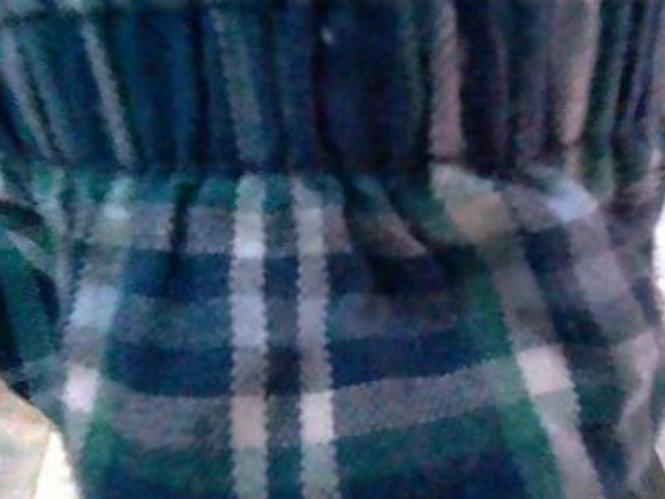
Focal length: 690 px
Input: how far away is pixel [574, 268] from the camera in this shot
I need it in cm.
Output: Somewhere near 6.4 centimeters.
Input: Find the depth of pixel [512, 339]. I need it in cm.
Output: That's 6.5 centimeters.
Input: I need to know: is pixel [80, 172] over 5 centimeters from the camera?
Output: yes
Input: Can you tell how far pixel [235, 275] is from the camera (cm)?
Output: About 6.6 centimeters.
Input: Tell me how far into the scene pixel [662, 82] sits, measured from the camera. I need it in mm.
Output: Estimated at 70 millimeters.
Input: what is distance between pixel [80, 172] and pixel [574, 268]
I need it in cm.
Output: About 4.9 centimeters.
